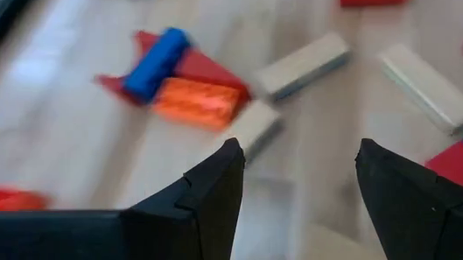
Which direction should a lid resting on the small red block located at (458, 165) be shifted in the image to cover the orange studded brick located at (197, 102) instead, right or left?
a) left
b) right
a

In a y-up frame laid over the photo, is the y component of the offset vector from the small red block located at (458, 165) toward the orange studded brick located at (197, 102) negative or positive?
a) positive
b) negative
a

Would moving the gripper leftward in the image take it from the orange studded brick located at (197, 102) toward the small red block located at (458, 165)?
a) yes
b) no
b

